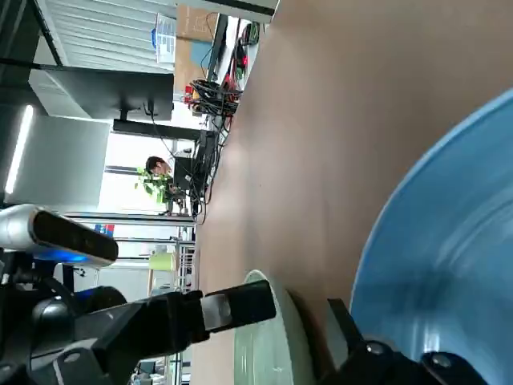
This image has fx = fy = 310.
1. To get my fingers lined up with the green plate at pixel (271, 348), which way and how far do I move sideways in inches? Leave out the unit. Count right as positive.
+0.9
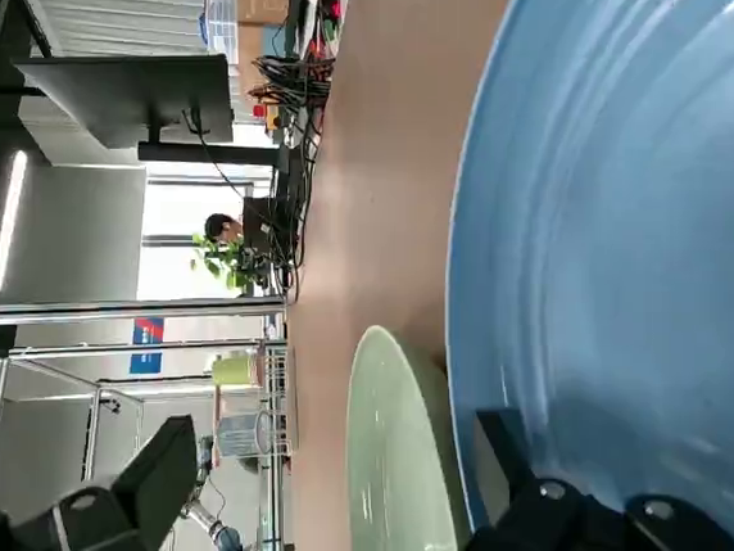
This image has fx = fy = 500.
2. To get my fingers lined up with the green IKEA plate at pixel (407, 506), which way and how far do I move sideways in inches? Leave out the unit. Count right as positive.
+1.2
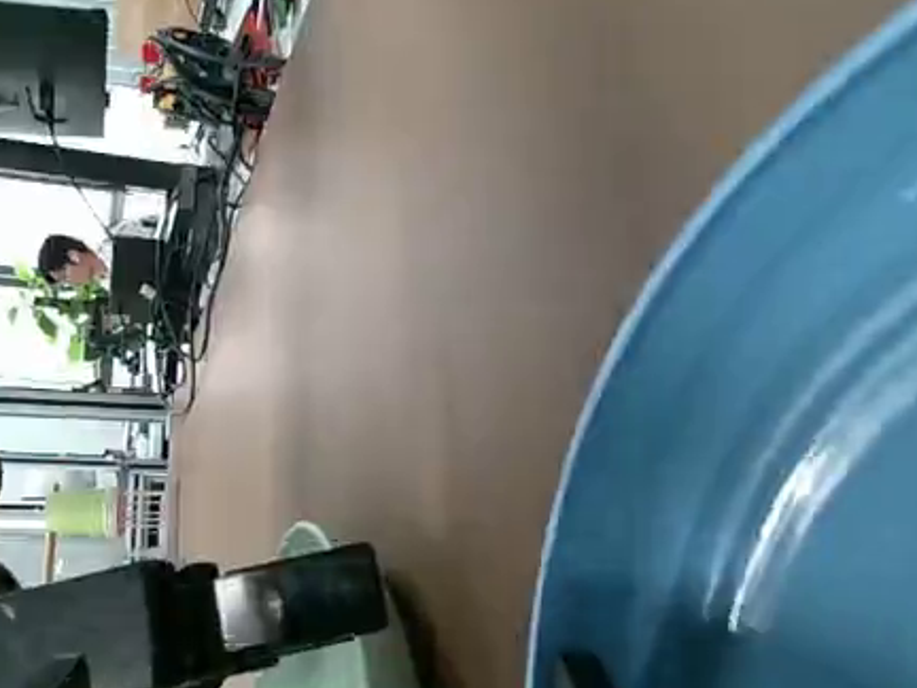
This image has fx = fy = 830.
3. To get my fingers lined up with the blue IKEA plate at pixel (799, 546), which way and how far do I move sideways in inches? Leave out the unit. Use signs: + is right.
+2.8
